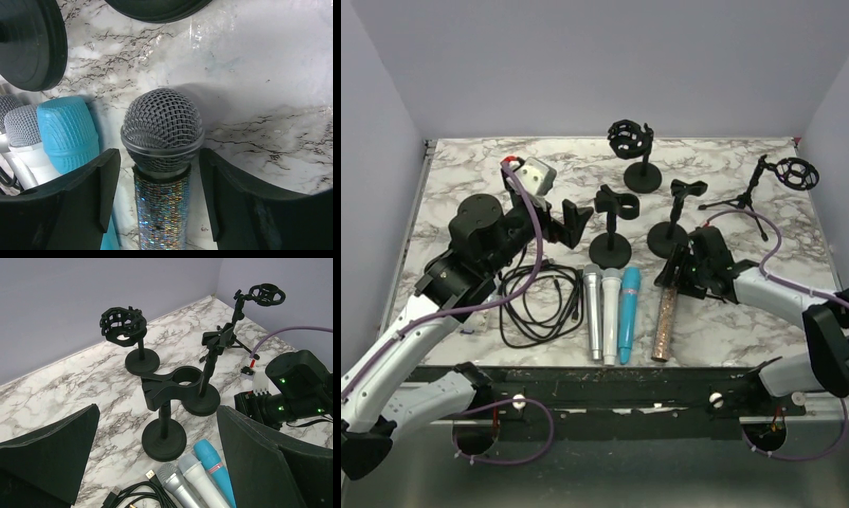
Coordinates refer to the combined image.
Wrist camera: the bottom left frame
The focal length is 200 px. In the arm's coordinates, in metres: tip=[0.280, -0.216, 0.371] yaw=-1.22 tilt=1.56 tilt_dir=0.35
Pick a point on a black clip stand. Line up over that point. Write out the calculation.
Black clip stand: pixel (165, 414)
Going straight down, the gripper lands at: (159, 499)
Error right in the picture ≈ 0.009 m
Error up in the picture ≈ 0.118 m
Picture right, in the arm's axes = (cos(yaw), sin(yaw)) = (cos(-1.22), sin(-1.22)) = (0.344, -0.939)
Picture up, in the arm's axes = (-sin(yaw), cos(yaw)) = (0.939, 0.344)
Move = error right × picture right + error up × picture up = 0.009 × (0.344, -0.939) + 0.118 × (0.939, 0.344) = (0.114, 0.032) m
Target = tip + move = (0.280, -0.216) + (0.114, 0.032) = (0.394, -0.184) m
Length of the move = √(0.114² + 0.032²) = 0.118 m
Lined up before the move (within 0.02 m)? 0.118 ≥ 0.02, so no
